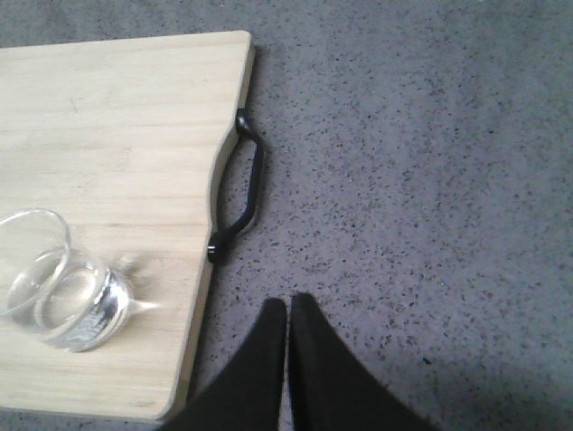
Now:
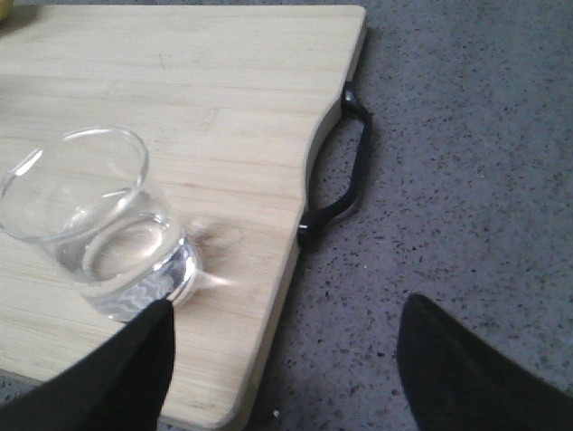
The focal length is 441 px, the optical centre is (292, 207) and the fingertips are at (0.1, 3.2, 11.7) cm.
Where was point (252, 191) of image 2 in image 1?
[167, 223]
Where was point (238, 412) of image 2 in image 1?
[173, 403]
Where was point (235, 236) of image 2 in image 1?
[157, 265]
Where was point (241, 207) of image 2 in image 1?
[160, 239]
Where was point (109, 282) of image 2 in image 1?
[59, 328]
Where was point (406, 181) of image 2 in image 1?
[293, 192]
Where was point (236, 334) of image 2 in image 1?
[165, 346]
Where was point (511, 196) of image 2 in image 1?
[371, 195]
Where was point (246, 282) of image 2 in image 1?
[169, 302]
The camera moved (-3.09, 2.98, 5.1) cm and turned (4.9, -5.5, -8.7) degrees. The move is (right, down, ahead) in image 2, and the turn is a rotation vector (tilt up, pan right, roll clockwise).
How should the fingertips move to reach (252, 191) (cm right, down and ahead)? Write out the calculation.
Match in image 1: (167, 223)
Lens distortion: small
With the camera's turn undone = (167, 223) rotated by (-4.9, 5.5, 8.7) degrees = (207, 244)
Shift in y = 244 - 191 = 53 px
Pixels from centre = 244 - 207 = 37 px
Depth = (focal length * move down - pixels from centre * move ahead) / shift = (441 * 2.98 - 37 * 5.1) / 53 = (1314.18 - 188.7) / 53 = 1125.48 / 53 = 21.2 cm
Right of the camera = (x - centre x) * depth / focal length = (252 - 292) * 21.2 / 441 = -1.9 cm
Down from the camera = (y - centre y) * depth / focal length = (191 - 207) * 21.2 / 441 = -0.8 cm
From the fingertips = (right, down, depth) - fingertips = (-1.9, -0.8, 21.2) - (0.1, 3.2, 11.7) = (-2.0, -4.0, 9.5) cm
If I closed now, would that point be between the fingertips? no
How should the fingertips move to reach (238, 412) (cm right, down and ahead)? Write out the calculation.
Match in image 1: (173, 403)
Lens distortion: small
With the camera's turn undone = (173, 403) rotated by (-4.9, 5.5, 8.7) degrees = (182, 427)
Shift in x = 182 - 238 = -56 px
Pixels from centre = 182 - 292 = -110 px
Depth = (focal length * move right - pixels from centre * move ahead) / shift = (441 * (-3.09) - (-110) * 5.1) / (-56) = (-1362.69 - (-561)) / (-56) = -801.69 / (-56) = 14.3 cm
Right of the camera: about -1.7 cm
Down from the camera: about 6.5 cm
From the fingertips = (right, down, depth) - fingertips = (-1.7, 6.5, 14.3) - (0.1, 3.2, 11.7) = (-1.8, 3.3, 2.6) cm
If I closed now, would that point be between the fingertips? no
